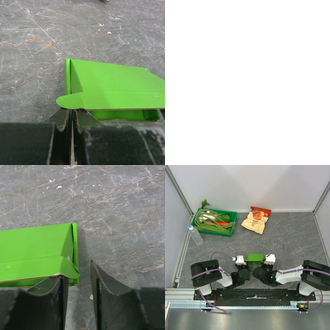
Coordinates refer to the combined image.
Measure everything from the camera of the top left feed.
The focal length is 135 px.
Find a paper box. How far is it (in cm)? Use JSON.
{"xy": [117, 82], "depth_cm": 14.3}
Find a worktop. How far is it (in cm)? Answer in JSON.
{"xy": [14, 51], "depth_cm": 19.4}
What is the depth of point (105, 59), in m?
0.240
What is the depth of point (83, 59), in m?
0.225
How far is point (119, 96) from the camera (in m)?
0.118
